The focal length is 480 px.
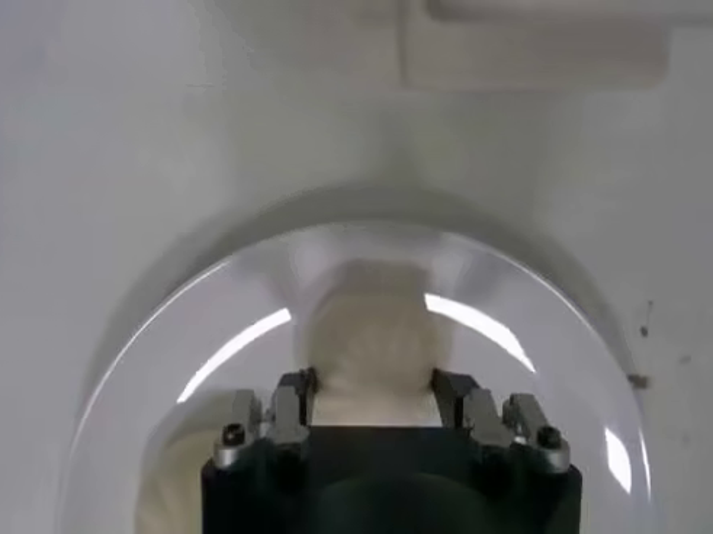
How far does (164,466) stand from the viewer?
0.815 ft

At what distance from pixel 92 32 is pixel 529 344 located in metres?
0.291

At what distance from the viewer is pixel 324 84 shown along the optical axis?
0.261 meters

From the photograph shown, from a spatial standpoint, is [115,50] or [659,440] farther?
[659,440]

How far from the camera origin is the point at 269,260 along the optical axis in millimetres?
240

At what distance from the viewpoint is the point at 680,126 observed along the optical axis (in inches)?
11.02

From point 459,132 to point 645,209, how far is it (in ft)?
0.396

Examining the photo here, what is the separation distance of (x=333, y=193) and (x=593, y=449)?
21.0cm

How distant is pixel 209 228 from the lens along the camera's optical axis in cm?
26.0

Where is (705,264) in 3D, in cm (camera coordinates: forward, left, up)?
(28.6, -21.0, 0.1)

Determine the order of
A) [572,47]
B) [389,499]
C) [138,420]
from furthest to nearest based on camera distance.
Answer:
[572,47], [138,420], [389,499]

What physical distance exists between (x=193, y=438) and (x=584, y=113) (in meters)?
0.283

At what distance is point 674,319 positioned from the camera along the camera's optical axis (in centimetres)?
28.6

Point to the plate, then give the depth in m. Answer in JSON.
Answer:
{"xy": [174, 363], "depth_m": 0.243}

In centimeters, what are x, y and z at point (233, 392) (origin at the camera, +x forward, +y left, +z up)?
(25.4, 6.7, -6.7)

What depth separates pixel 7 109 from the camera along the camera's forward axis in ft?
0.818

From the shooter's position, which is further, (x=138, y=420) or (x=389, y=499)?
(x=138, y=420)

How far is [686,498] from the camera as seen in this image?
0.961 feet
